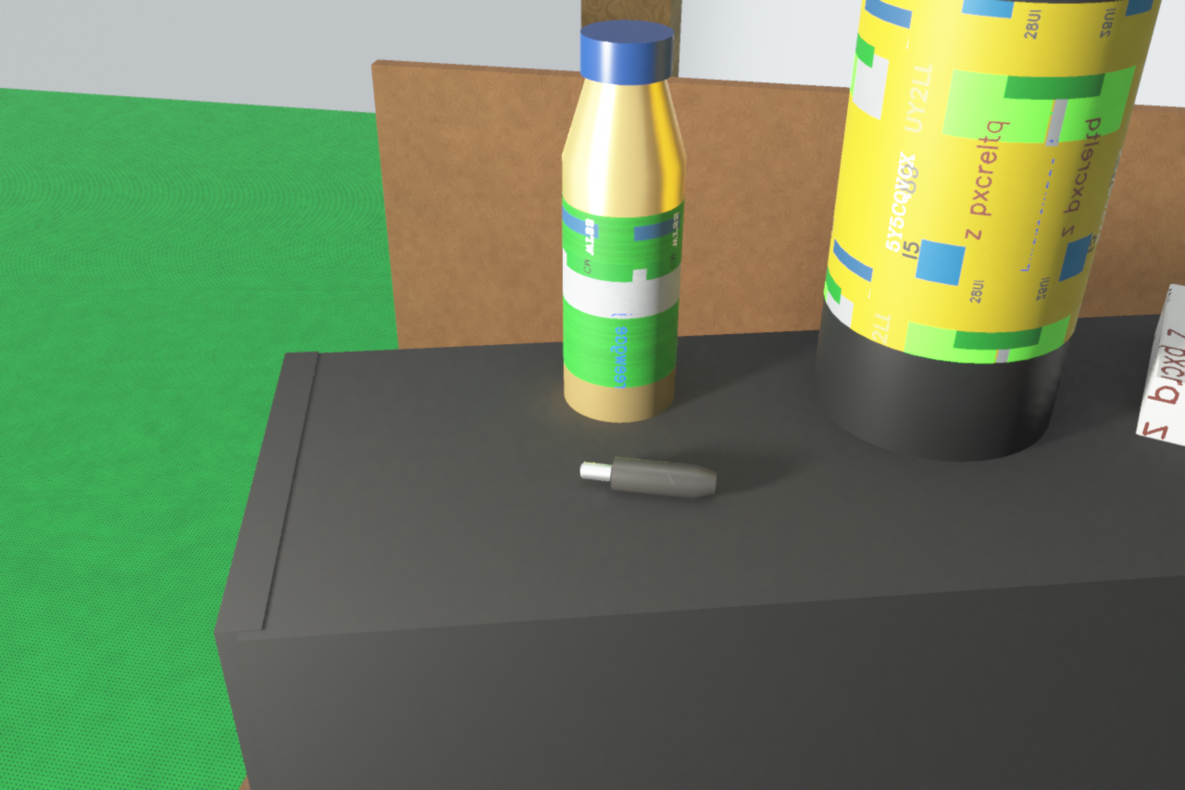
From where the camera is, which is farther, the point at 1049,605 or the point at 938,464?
the point at 938,464

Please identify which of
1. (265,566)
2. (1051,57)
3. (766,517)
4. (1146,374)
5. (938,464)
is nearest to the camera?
(1051,57)

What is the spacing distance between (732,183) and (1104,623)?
837mm

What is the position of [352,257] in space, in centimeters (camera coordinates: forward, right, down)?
(370.3, -79.5, -45.5)

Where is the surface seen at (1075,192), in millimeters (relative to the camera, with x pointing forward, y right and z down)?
(343, 148, -62)

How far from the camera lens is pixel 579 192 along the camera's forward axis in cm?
37.1

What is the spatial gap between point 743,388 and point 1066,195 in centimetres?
13.8

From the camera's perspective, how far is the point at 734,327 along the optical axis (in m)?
1.220

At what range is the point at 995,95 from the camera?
12.79 inches

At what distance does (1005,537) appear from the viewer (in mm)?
356

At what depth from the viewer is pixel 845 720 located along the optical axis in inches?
14.15

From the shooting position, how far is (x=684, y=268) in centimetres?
119.4

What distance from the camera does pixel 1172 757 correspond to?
0.387 m

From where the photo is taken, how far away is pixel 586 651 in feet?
1.087

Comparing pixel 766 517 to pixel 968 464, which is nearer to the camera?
pixel 766 517

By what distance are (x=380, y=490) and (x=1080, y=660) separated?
23.3cm

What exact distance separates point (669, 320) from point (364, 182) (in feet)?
13.314
